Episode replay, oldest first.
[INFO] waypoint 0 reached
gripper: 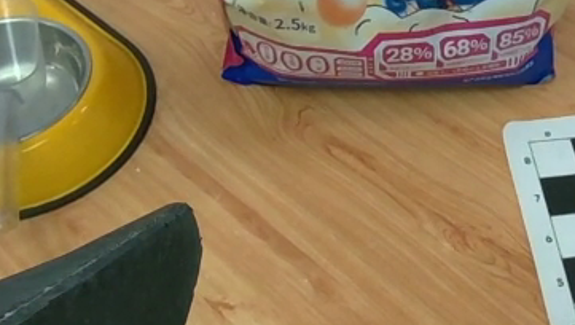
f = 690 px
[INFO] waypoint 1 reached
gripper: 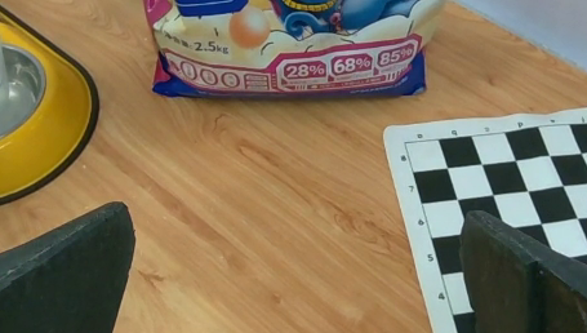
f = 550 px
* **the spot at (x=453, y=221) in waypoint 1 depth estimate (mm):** 528
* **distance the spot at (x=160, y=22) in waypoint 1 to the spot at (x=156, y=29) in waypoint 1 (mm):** 8
